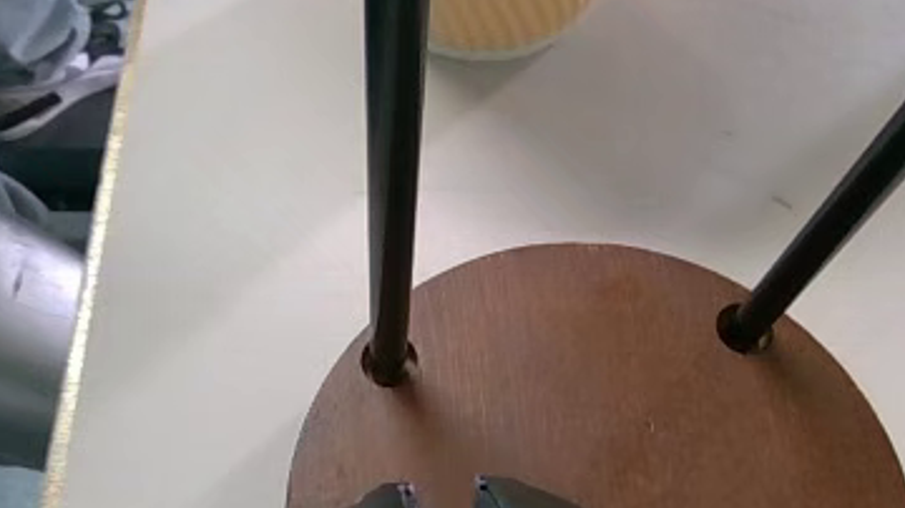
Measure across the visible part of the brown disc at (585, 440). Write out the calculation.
True span ≈ 10.4 cm
Edges: (310, 412), (902, 474)
Span in pixels = √((902 - 310)² + (474 - 412)²) = 595 px
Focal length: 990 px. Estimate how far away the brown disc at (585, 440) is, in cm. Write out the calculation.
Depth = focal length × true span / span in pixels = 990 × 10.4 / 595 = 17.3 cm
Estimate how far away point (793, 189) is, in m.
0.20
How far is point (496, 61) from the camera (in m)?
0.22
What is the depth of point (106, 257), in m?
0.20
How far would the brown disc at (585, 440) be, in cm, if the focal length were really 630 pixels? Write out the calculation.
Depth = focal length × true span / span in pixels = 630 × 10.4 / 595 = 11.0 cm
